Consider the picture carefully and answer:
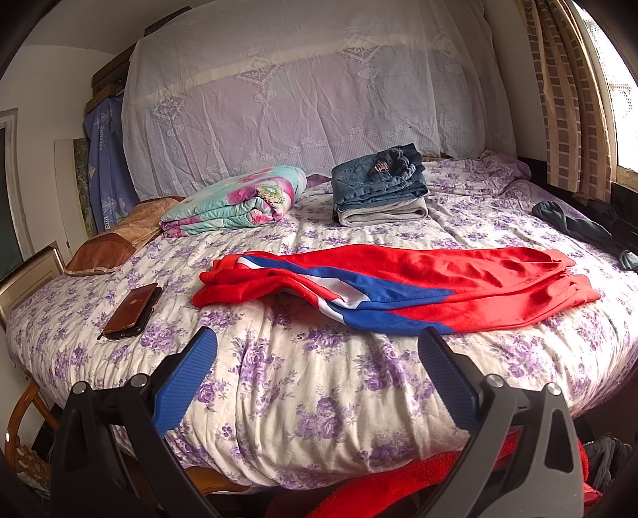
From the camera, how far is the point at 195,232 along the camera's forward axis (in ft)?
2.335

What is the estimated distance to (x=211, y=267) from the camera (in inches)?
18.48

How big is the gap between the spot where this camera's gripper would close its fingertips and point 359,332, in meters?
0.157

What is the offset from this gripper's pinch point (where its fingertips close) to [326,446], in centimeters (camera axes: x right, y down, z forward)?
(0.9, 12.5, 3.6)

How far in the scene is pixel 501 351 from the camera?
0.190m

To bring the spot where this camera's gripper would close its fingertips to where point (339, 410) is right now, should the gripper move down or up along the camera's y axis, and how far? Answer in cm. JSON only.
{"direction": "down", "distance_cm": 9.8}

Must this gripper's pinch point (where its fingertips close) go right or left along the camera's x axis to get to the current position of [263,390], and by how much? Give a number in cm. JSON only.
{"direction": "left", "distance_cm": 5.4}

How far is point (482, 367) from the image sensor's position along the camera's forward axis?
18.1cm

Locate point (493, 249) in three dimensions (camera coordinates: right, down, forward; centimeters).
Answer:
(32.7, -2.2, 36.9)

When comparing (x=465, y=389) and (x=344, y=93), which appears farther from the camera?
(x=344, y=93)

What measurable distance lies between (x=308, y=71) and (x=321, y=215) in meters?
0.674

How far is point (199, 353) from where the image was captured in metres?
0.090

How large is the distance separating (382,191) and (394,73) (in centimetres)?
65.5

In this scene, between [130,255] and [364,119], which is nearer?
[130,255]

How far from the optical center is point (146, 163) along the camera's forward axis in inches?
36.87

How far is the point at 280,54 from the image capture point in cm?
77.0

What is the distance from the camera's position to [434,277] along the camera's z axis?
33.1cm

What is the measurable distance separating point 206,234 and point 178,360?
0.659 meters

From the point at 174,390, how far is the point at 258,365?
19.4 centimetres

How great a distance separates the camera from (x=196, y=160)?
97.3cm

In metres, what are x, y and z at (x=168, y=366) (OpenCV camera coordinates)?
(-0.054, 0.039, 0.072)

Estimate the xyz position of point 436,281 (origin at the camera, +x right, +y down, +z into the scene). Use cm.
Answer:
(17.4, 2.9, 32.6)

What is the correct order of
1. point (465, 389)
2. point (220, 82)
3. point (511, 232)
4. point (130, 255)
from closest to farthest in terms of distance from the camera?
1. point (465, 389)
2. point (511, 232)
3. point (130, 255)
4. point (220, 82)

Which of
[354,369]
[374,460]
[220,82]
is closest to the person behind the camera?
[374,460]

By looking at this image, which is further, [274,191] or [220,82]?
[220,82]

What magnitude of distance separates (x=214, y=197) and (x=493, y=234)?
0.781m

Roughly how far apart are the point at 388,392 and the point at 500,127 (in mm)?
1220
